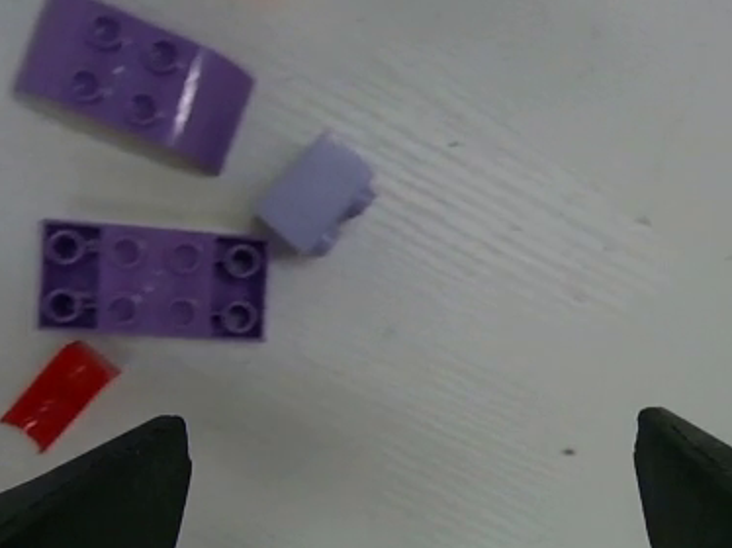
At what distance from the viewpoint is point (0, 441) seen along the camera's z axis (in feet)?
0.790

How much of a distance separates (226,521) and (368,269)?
3.69 inches

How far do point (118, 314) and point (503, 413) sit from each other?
0.419ft

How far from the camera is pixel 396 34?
0.840ft

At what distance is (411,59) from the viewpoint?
0.257 metres

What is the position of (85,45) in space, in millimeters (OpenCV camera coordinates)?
(-77, -62, 225)

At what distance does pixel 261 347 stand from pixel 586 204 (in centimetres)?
12.0

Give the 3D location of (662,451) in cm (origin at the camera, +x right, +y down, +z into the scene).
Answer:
(5.0, 3.0, 12.4)

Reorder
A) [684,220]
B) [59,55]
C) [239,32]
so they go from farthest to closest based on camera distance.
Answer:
[684,220], [239,32], [59,55]

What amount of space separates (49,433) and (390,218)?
12.3 centimetres

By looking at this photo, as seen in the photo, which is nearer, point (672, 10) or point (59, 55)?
point (59, 55)

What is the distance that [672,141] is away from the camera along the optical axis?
269 mm

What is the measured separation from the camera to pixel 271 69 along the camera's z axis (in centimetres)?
25.1

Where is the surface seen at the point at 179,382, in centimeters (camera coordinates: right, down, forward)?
(-5.8, 3.4, 24.7)

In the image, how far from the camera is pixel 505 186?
261mm

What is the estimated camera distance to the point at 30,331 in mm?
242

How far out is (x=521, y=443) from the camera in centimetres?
26.2

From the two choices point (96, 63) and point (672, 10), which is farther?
point (672, 10)

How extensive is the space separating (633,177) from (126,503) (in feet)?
0.683

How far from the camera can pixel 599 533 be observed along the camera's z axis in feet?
0.873

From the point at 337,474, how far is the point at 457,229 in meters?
0.090

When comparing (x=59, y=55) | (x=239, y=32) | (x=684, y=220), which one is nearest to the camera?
(x=59, y=55)

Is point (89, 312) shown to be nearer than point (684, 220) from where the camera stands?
Yes
